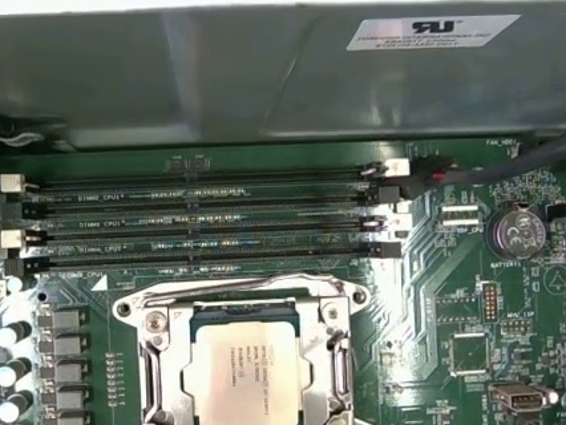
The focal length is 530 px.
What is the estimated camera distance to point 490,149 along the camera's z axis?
0.745 feet

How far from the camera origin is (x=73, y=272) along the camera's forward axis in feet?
0.66

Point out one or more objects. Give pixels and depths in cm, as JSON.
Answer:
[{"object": "green motherboard", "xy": [457, 308], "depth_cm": 22.1}]

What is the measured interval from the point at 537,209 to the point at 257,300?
0.401 feet

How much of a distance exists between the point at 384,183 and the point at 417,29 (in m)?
0.10

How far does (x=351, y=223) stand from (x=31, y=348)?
0.447ft

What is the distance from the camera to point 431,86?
0.15 meters

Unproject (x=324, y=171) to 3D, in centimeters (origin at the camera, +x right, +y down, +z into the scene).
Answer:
(1.6, -1.6, 21.4)

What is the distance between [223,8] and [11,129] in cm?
14.2

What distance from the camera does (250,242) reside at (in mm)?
209

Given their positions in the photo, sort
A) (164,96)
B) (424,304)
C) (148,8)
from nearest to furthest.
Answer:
(148,8) < (164,96) < (424,304)

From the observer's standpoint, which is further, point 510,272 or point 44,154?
point 510,272

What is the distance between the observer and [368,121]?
0.19m

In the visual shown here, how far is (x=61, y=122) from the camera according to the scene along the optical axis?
0.581ft

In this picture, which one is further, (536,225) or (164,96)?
(536,225)

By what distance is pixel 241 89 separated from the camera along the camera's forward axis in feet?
0.48

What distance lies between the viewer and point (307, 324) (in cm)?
20.5

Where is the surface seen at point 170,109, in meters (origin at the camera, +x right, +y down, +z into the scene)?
(-0.036, -0.033, 0.165)
